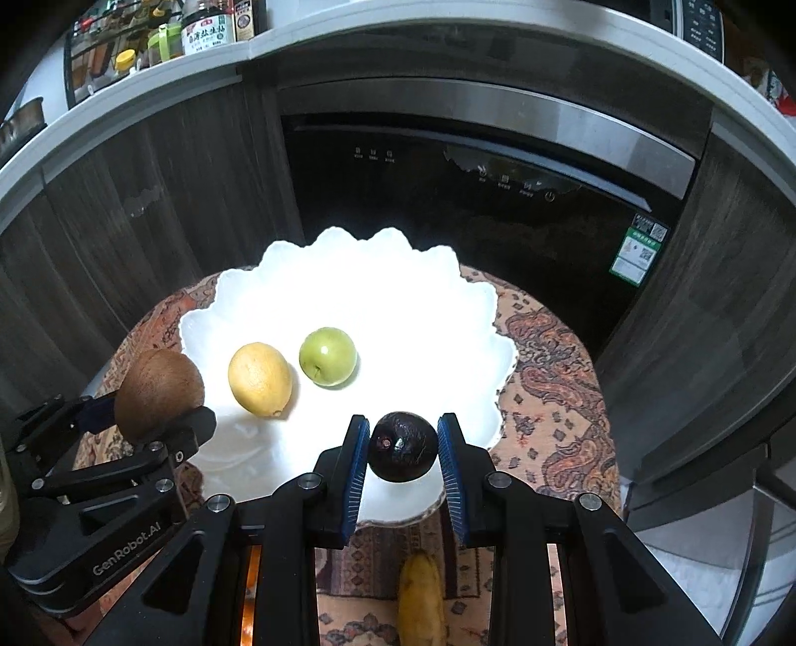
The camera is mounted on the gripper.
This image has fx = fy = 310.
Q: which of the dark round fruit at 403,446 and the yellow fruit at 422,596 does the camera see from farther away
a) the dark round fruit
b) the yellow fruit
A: b
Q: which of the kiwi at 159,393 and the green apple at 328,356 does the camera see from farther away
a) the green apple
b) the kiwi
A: a
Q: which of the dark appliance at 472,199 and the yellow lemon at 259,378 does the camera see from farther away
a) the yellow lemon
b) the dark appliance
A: b
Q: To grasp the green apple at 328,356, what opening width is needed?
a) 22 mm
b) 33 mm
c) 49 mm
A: c
